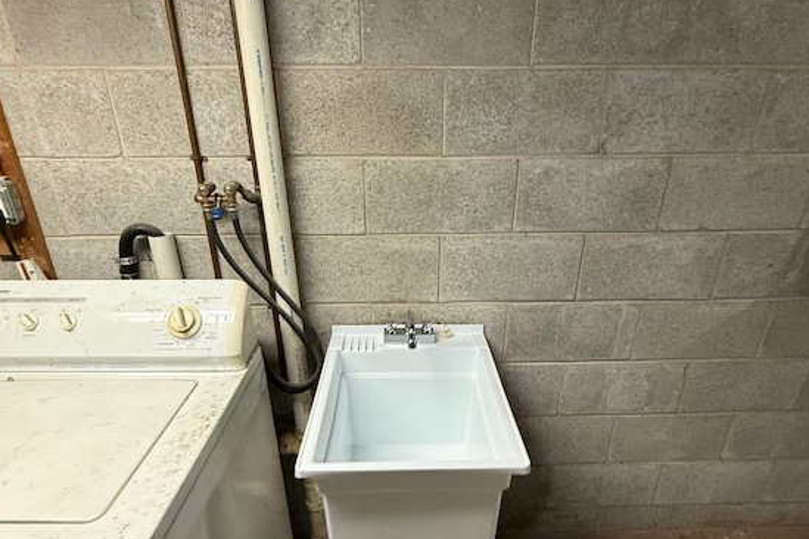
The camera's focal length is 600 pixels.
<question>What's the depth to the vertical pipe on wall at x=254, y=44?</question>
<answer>The camera is 1.33 m from the vertical pipe on wall at x=254, y=44.</answer>
